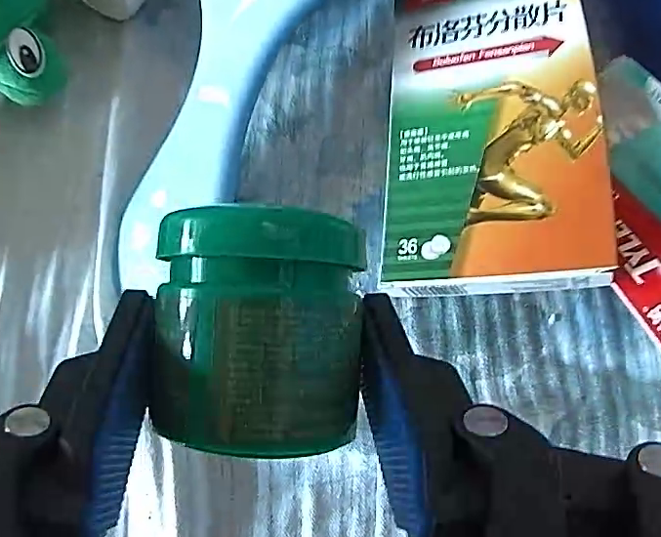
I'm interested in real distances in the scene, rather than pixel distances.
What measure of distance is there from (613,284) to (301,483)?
13.1cm

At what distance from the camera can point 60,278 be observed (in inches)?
9.32

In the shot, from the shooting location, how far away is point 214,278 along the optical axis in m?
0.10

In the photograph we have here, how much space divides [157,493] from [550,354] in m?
0.16

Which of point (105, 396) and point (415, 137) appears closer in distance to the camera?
point (105, 396)

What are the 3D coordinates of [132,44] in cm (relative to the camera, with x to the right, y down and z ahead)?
(-9.8, -11.0, 27.0)

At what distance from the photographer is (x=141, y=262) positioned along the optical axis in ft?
0.75

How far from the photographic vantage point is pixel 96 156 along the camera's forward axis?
253mm

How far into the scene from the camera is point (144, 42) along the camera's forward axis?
27.0 centimetres

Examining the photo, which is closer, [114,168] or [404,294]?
[404,294]

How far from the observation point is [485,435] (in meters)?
0.08

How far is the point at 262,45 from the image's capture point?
218 mm

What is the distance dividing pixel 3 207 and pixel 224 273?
0.652ft

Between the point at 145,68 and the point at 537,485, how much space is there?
0.843ft

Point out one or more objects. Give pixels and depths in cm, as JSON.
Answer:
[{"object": "jar", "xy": [259, 325], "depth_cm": 10.1}]

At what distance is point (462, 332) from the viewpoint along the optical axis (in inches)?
8.91

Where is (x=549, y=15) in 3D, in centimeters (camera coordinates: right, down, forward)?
(9.1, -9.6, 21.4)

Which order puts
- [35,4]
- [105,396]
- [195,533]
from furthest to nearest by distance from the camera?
1. [35,4]
2. [195,533]
3. [105,396]
